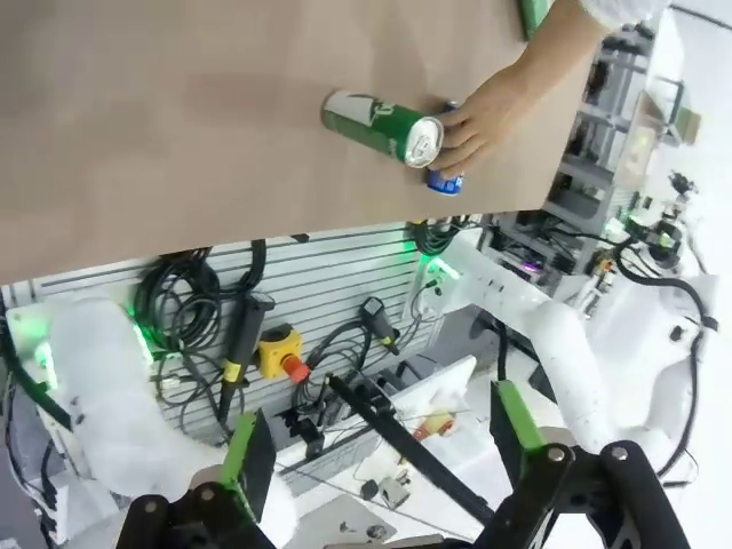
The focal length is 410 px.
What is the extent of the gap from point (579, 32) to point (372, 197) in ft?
1.139

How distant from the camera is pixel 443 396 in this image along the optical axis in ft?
4.125

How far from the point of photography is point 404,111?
36.7 centimetres

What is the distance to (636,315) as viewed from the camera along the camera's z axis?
2.414 meters

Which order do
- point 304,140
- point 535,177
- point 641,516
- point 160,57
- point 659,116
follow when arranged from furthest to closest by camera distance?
point 659,116
point 535,177
point 304,140
point 160,57
point 641,516

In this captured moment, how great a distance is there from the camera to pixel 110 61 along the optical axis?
0.869ft

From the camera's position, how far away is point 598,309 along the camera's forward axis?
8.627ft

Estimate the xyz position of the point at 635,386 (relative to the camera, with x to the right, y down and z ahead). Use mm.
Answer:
(2697, 1055, 3485)

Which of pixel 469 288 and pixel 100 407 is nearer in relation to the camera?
pixel 100 407

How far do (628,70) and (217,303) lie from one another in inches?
171.20

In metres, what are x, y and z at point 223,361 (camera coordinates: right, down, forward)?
(-0.264, 0.148, 0.720)

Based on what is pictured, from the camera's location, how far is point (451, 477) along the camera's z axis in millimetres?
684

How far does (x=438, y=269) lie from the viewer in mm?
979

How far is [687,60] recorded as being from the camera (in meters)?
2.709

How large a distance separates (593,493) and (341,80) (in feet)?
1.498

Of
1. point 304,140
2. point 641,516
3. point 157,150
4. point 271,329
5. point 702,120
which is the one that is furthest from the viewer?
point 702,120

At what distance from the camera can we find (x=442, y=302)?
1.030 meters

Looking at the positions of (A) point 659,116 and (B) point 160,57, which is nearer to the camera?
(B) point 160,57

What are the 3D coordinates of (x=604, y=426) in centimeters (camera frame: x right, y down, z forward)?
(50.1, 30.6, 74.2)

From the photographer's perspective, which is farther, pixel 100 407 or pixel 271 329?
pixel 271 329

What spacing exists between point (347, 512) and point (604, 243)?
7.492 feet

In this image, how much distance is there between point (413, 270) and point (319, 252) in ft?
1.010

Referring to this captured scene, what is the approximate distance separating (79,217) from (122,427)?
21.8cm
